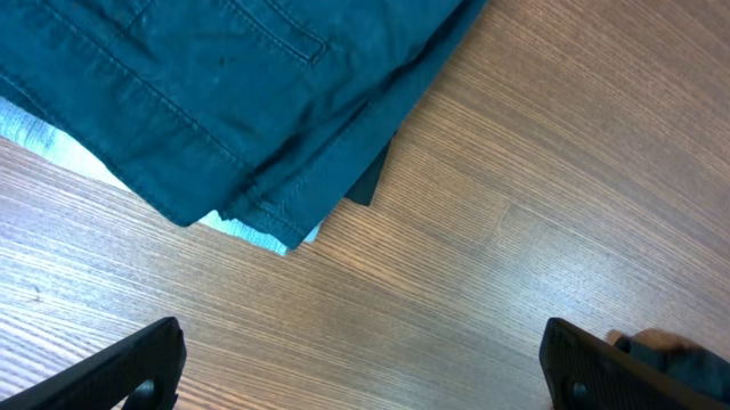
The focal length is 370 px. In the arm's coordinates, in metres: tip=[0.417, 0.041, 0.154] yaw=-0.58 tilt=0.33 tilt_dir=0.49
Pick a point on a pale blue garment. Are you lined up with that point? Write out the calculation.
Pale blue garment: at (41, 138)
Going straight down, the gripper lands at: (325, 216)
Error right in the image ≈ -0.159 m
Error up in the image ≈ 0.050 m
Image right, in the arm's axes = (cos(yaw), sin(yaw)) = (cos(-0.58), sin(-0.58)) = (0.836, -0.548)
Image up, in the arm's axes = (-sin(yaw), cos(yaw)) = (0.548, 0.836)
Move = error right × image right + error up × image up = -0.159 × (0.836, -0.548) + 0.050 × (0.548, 0.836) = (-0.106, 0.129) m
Goal = tip + move = (0.417, 0.041) + (-0.106, 0.129) = (0.311, 0.170) m
Distance to move = √((-0.106)² + 0.129²) = 0.167 m
Lined up (within 0.02 m)? 0.167 ≥ 0.02, so no
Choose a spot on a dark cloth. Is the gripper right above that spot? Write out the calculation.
Dark cloth: at (236, 100)
Going straight down, the gripper lands at: (325, 216)
Error right in the image ≈ -0.043 m
Error up in the image ≈ 0.067 m
Image right, in the arm's axes = (cos(yaw), sin(yaw)) = (cos(-0.58), sin(-0.58)) = (0.836, -0.548)
Image up, in the arm's axes = (-sin(yaw), cos(yaw)) = (0.548, 0.836)
Move = error right × image right + error up × image up = -0.043 × (0.836, -0.548) + 0.067 × (0.548, 0.836) = (0.001, 0.080) m
Goal = tip + move = (0.417, 0.041) + (0.001, 0.080) = (0.418, 0.121) m
Distance to move = √(0.001² + 0.080²) = 0.080 m
Lined up (within 0.02 m)? 0.080 ≥ 0.02, so no
